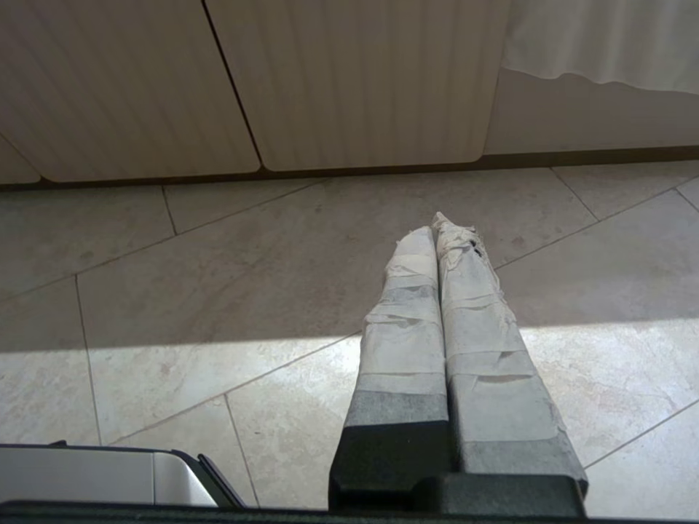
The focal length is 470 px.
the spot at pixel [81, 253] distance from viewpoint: 93.2 centimetres
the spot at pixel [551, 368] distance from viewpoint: 71.9 centimetres
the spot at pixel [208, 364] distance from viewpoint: 78.4 centimetres
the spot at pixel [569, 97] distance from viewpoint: 77.9 centimetres
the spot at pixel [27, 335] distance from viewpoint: 84.8 centimetres
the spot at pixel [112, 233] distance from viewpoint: 95.1 centimetres
